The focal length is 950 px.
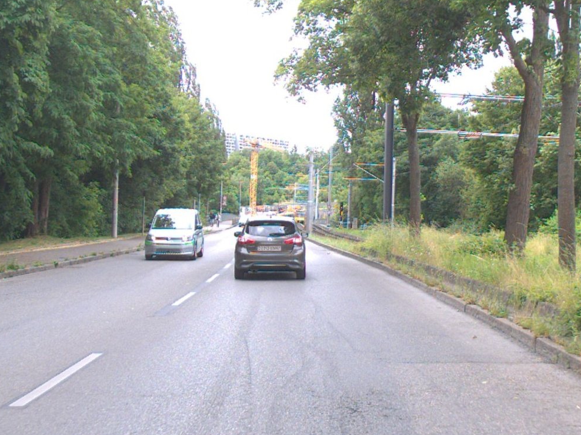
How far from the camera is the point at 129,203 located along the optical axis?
58.9 m

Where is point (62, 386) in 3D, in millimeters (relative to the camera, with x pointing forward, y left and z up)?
(8548, 2028, -1437)

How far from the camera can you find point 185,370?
9.40 metres

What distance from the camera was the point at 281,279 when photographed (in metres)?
23.5

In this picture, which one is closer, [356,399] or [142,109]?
[356,399]

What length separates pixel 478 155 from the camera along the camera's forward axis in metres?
67.8

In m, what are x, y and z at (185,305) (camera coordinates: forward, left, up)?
(16.59, 1.82, -1.46)

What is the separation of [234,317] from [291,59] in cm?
2000

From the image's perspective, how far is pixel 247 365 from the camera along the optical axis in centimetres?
992

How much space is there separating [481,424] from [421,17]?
1625 centimetres

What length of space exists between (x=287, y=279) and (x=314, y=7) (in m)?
10.1

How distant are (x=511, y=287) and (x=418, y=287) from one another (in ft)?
19.1

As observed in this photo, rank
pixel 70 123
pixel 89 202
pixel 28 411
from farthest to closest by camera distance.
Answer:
pixel 89 202
pixel 70 123
pixel 28 411

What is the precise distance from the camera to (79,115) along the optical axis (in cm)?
3618

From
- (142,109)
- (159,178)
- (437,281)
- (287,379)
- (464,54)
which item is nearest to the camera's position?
(287,379)

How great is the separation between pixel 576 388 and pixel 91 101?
29.0m

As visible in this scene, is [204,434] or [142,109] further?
[142,109]

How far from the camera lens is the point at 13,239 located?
126ft

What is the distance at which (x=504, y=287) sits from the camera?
1559cm

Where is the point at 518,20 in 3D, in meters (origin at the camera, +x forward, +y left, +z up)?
(17.69, -4.30, 3.55)

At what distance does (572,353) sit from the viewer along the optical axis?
9.90 m

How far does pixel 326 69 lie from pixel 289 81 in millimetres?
1286

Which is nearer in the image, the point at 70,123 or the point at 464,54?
the point at 464,54
